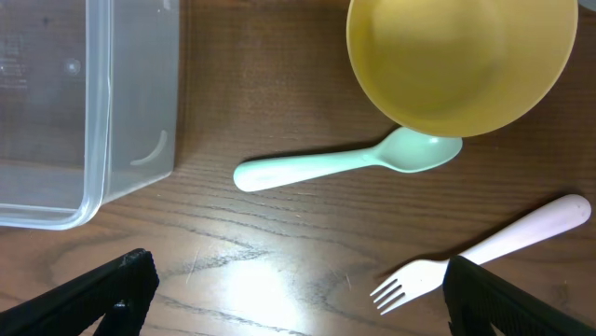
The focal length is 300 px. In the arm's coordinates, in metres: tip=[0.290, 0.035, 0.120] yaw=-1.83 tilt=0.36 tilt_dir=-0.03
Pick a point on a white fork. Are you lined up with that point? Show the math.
White fork: at (563, 214)
Spot straight below the gripper: (311, 200)
Gap right in the image ≈ 0.173 m
Gap up in the image ≈ -0.005 m
Image right, in the arm's axes = (cos(yaw), sin(yaw)) = (cos(-1.83), sin(-1.83)) = (-0.256, -0.967)
Image up, in the arm's axes = (-sin(yaw), cos(yaw)) = (0.967, -0.256)
Move = gap right * image right + gap up * image up = 0.173 * (-0.256, -0.967) + (-0.005) * (0.967, -0.256) = (-0.049, -0.166) m
Goal = tip + move = (0.290, 0.035) + (-0.049, -0.166) = (0.241, -0.131) m
Distance to move = sqrt((-0.049)^2 + (-0.166)^2) = 0.173 m
Lined up (within 0.02 m)? 0.173 >= 0.02, so no
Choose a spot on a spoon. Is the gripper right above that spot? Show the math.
Spoon: at (411, 152)
Spot straight below the gripper: (311, 200)
Gap right in the image ≈ 0.069 m
Gap up in the image ≈ 0.036 m
Image right, in the arm's axes = (cos(yaw), sin(yaw)) = (cos(-1.83), sin(-1.83)) = (-0.256, -0.967)
Image up, in the arm's axes = (-sin(yaw), cos(yaw)) = (0.967, -0.256)
Move = gap right * image right + gap up * image up = 0.069 * (-0.256, -0.967) + 0.036 * (0.967, -0.256) = (0.017, -0.076) m
Goal = tip + move = (0.290, 0.035) + (0.017, -0.076) = (0.307, -0.041) m
Distance to move = sqrt(0.017^2 + (-0.076)^2) = 0.078 m
Lined up (within 0.02 m)? 0.078 >= 0.02, so no
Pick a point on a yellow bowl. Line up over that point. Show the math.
Yellow bowl: at (458, 61)
Spot straight below the gripper: (311, 200)
Gap right in the image ≈ 0.100 m
Gap up in the image ≈ 0.099 m
Image right, in the arm's axes = (cos(yaw), sin(yaw)) = (cos(-1.83), sin(-1.83)) = (-0.256, -0.967)
Image up, in the arm's axes = (-sin(yaw), cos(yaw)) = (0.967, -0.256)
Move = gap right * image right + gap up * image up = 0.100 * (-0.256, -0.967) + 0.099 * (0.967, -0.256) = (0.070, -0.122) m
Goal = tip + move = (0.290, 0.035) + (0.070, -0.122) = (0.360, -0.087) m
Distance to move = sqrt(0.070^2 + (-0.122)^2) = 0.141 m
Lined up to begin with (within 0.02 m)? 0.141 >= 0.02, so no
